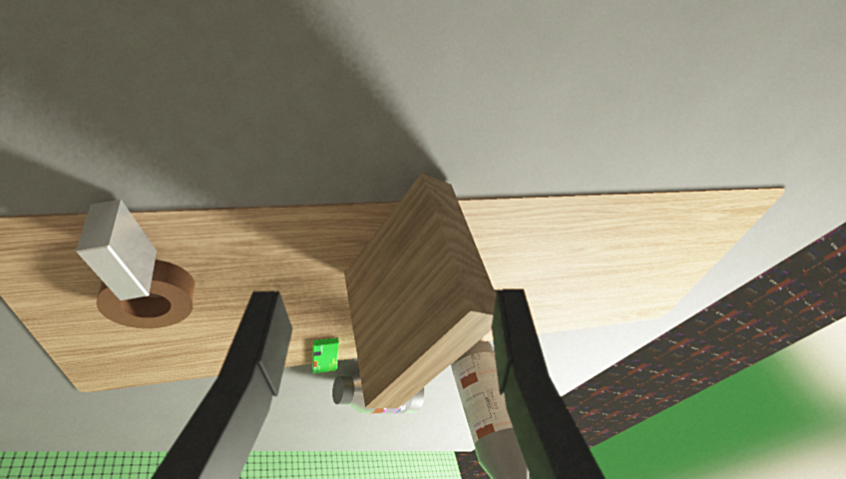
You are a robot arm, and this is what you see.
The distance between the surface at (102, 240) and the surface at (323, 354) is 0.253 m.
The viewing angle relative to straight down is 50 deg.
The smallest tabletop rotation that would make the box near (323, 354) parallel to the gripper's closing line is 79 deg.
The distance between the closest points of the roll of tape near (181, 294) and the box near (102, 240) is 0.006 m.
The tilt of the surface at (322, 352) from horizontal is 0 deg.
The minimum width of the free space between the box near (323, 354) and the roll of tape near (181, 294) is 0.130 m.
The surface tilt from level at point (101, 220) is 90 deg.
